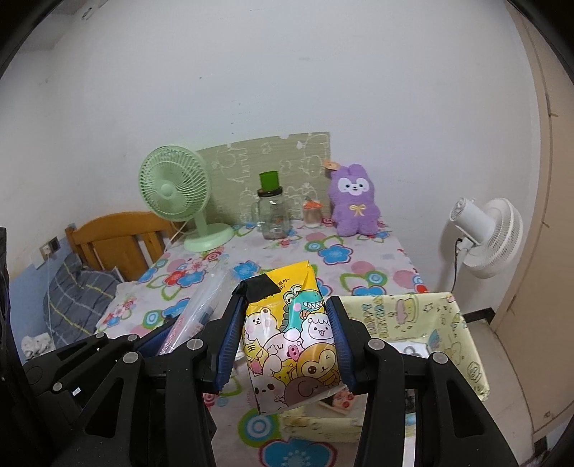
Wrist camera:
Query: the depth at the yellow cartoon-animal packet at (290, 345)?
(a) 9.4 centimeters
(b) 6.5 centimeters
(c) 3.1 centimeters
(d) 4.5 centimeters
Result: a
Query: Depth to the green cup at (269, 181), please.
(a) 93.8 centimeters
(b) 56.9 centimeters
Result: b
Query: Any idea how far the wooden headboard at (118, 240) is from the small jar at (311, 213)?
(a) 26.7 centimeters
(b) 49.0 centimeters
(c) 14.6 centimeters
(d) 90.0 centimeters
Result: d
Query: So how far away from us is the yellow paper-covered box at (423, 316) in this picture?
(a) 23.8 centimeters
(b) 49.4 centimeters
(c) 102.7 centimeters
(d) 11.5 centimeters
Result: a
